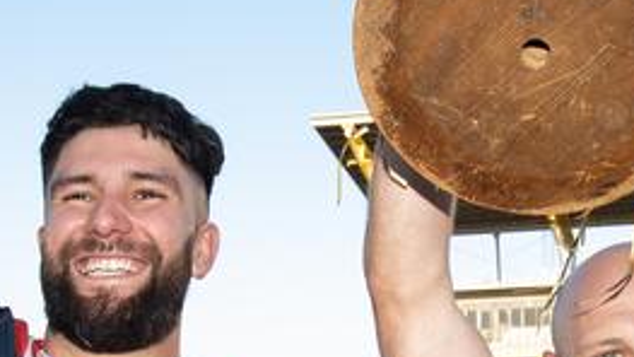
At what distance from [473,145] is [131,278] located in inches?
35.4

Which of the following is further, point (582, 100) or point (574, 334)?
point (574, 334)

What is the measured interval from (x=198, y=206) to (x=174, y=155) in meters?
0.12

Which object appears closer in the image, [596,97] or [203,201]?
[596,97]

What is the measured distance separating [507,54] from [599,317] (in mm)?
888

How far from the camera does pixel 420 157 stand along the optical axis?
8.96 ft

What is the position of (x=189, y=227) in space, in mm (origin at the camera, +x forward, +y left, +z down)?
(3460, 265, 102)

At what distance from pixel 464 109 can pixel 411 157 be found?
0.38ft

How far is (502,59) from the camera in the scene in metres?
2.68

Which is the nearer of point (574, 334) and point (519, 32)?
point (519, 32)

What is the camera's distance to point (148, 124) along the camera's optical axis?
352 centimetres

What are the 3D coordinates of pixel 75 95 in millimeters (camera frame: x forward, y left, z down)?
(3645, 526, -181)

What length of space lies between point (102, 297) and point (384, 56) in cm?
91

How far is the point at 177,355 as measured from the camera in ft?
11.3

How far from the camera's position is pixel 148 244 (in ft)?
10.9

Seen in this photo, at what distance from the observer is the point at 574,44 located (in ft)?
8.72

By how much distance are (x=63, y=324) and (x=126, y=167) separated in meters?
0.35

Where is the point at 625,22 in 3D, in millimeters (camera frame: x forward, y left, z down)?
(2636, -484, -244)

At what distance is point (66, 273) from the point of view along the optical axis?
3.33 metres

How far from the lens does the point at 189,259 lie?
344cm

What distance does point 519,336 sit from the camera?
49.2 meters
